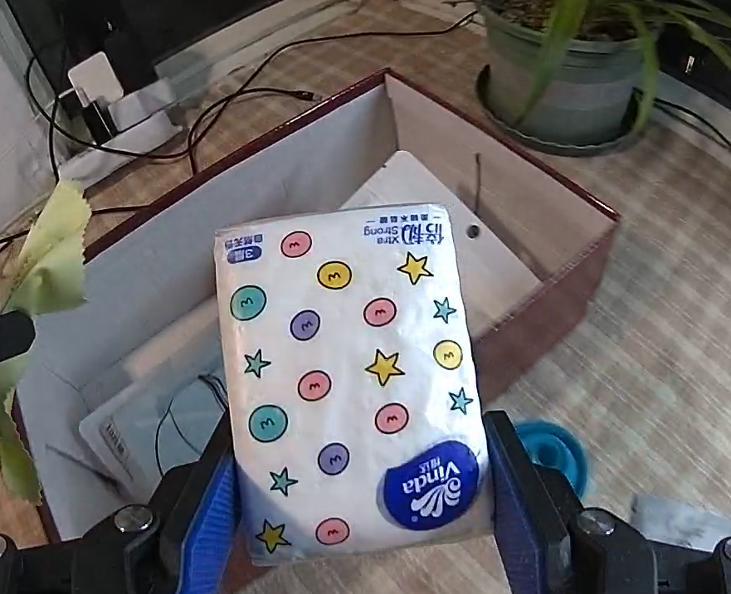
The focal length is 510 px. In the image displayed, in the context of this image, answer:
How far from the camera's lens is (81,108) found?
0.425 metres

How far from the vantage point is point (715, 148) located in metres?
0.384

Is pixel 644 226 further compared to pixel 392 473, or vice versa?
pixel 644 226

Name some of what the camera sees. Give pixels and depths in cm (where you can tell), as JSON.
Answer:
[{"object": "grey-green pot", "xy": [569, 79]}, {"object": "small grey sachet", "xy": [677, 523], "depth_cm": 23.2}]

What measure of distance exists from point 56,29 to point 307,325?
0.512 meters

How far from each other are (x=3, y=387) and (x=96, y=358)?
0.441 ft

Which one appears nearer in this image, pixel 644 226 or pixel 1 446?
pixel 1 446

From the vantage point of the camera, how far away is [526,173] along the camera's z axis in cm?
27.0

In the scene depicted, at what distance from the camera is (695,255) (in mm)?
330

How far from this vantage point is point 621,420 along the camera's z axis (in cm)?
27.6

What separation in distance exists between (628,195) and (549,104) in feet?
0.317

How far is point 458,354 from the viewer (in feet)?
0.338

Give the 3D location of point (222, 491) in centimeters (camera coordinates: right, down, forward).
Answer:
(-2.7, 3.7, 9.1)

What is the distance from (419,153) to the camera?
14.06 inches

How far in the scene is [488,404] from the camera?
0.951 ft

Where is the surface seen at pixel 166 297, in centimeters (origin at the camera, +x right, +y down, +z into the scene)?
(-13.6, 0.1, 33.3)

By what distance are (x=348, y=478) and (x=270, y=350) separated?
30 millimetres
